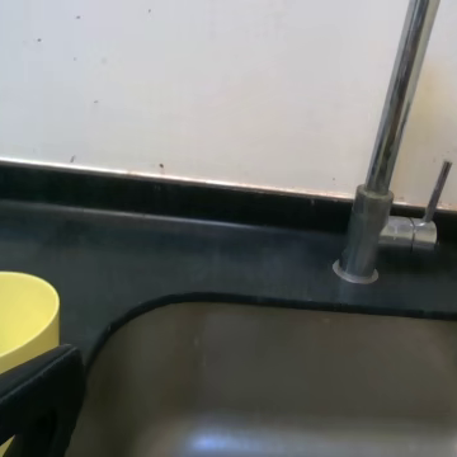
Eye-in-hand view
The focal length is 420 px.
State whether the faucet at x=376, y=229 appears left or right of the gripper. Right.
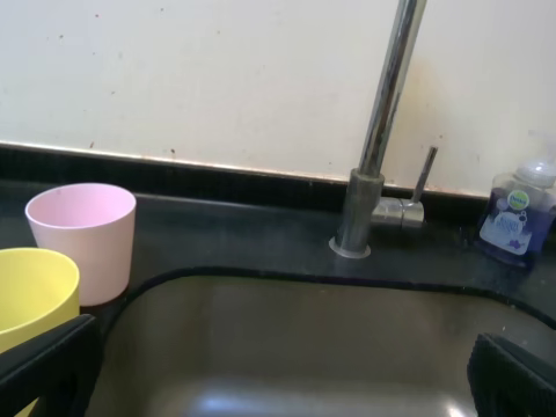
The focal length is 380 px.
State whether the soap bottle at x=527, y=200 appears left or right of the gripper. Right.
